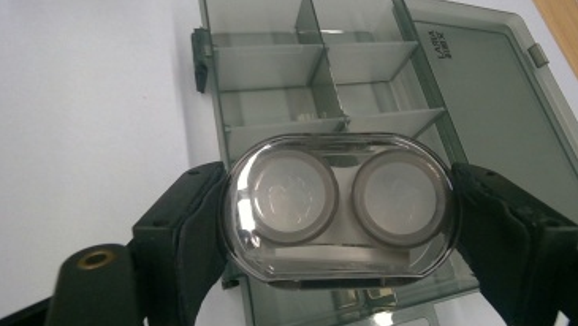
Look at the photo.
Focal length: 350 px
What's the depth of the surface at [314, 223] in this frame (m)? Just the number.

0.075

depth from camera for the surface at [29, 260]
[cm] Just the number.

17.1

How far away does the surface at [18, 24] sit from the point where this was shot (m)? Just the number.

0.215

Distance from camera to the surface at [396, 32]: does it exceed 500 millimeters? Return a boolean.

false

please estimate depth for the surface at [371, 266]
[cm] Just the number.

7.4

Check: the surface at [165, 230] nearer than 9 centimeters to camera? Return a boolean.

true

